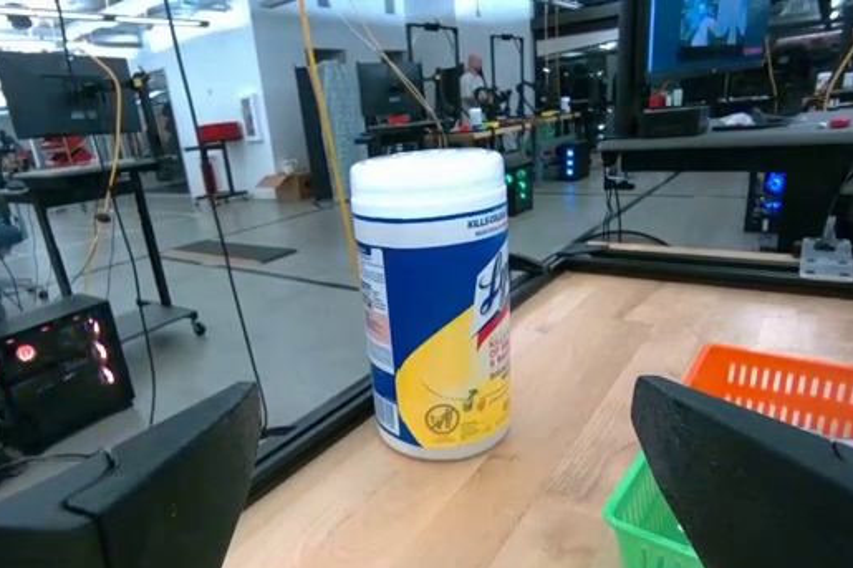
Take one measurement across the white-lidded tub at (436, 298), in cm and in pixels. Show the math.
Real span ≈ 9.4 cm
Edges: (365, 311), (509, 298)
Span in the image = √((509 - 365)² + (311 - 298)²) = 145 px
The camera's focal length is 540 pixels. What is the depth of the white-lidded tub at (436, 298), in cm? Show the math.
Depth = focal length × real span / span in the image = 540 × 9.4 / 145 = 35.0 cm
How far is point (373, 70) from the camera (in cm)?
396.5
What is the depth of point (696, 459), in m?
0.086
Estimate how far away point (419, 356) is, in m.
0.347
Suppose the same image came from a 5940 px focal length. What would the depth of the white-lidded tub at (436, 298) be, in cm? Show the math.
Depth = focal length × real span / span in the image = 5940 × 9.4 / 145 = 385.1 cm
